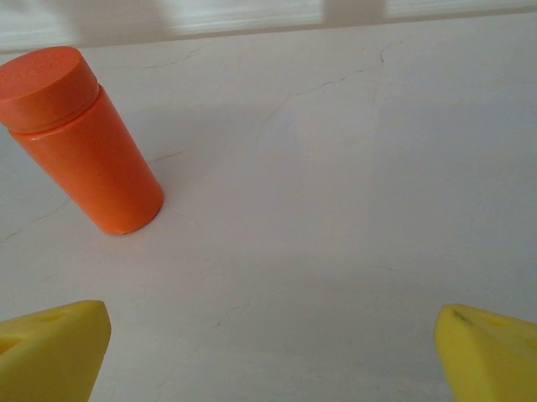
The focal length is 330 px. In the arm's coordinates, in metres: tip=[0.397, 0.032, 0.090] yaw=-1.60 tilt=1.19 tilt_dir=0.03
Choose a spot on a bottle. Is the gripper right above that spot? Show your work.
Bottle: pixel (59, 113)
Where the gripper would land: (294, 383)
Error right in the image ~ -0.101 m
Error up in the image ~ 0.098 m
Image right, in the arm's axes = (cos(yaw), sin(yaw)) = (cos(-1.60), sin(-1.60)) = (-0.029, -1.000)
Image up, in the arm's axes = (-sin(yaw), cos(yaw)) = (1.000, -0.029)
Move = error right * image right + error up * image up = -0.101 * (-0.029, -1.000) + 0.098 * (1.000, -0.029) = (0.101, 0.098) m
Goal = tip + move = (0.397, 0.032) + (0.101, 0.098) = (0.498, 0.130) m
Distance to move = sqrt(0.101**2 + 0.098**2) = 0.141 m
Lined up (within 0.02 m)? 0.141 >= 0.02, so no
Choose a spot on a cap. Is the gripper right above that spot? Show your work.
Cap: pixel (49, 85)
Where the gripper would land: (294, 383)
Error right in the image ~ -0.099 m
Error up in the image ~ 0.101 m
Image right, in the arm's axes = (cos(yaw), sin(yaw)) = (cos(-1.60), sin(-1.60)) = (-0.029, -1.000)
Image up, in the arm's axes = (-sin(yaw), cos(yaw)) = (1.000, -0.029)
Move = error right * image right + error up * image up = -0.099 * (-0.029, -1.000) + 0.101 * (1.000, -0.029) = (0.104, 0.096) m
Goal = tip + move = (0.397, 0.032) + (0.104, 0.096) = (0.501, 0.128) m
Distance to move = sqrt(0.104**2 + 0.096**2) = 0.142 m
Lined up (within 0.02 m)? 0.142 >= 0.02, so no
